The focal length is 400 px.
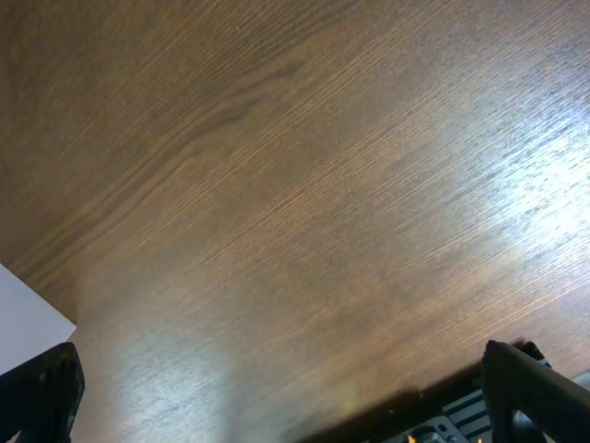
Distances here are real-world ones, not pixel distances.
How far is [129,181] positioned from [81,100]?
0.069 m

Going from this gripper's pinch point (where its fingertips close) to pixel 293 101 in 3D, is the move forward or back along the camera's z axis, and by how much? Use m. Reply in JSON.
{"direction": "forward", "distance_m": 0.193}

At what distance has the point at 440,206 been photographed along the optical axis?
12.61 inches

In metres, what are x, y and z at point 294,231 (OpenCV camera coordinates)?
(-0.001, 0.009, 0.330)

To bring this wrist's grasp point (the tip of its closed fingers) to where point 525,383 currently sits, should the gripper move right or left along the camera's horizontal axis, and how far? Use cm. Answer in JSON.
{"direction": "right", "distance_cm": 5.1}

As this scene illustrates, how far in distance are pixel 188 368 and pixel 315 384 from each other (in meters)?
0.127

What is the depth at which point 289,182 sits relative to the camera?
313 millimetres

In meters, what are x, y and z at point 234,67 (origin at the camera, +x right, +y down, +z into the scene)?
(-0.043, -0.109, 0.278)

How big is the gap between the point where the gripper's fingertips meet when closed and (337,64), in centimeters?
23.5

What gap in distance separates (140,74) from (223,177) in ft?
0.312

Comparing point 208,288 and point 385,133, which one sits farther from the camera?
point 208,288

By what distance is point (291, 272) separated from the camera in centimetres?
34.6

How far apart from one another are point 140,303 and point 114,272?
0.038 m

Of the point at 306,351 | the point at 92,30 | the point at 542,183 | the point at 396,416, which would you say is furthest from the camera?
the point at 396,416

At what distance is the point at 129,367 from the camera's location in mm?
393

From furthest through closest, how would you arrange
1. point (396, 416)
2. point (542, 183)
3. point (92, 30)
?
point (396, 416), point (542, 183), point (92, 30)

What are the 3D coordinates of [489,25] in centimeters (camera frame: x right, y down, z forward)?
(12.8, -12.9, 26.8)

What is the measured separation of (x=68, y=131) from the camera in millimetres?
296

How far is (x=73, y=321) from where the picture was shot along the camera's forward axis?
37.1 centimetres

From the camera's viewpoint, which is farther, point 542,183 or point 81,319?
point 81,319

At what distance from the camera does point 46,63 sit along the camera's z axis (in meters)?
0.276

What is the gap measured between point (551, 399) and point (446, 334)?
320mm

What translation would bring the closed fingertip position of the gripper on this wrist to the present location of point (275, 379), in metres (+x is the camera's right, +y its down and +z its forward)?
(-0.014, 0.123, 0.302)

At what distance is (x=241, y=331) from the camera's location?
37.3 cm

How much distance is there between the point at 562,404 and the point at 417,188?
0.834 ft

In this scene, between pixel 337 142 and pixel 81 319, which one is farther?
pixel 81 319

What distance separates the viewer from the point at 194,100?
0.287m
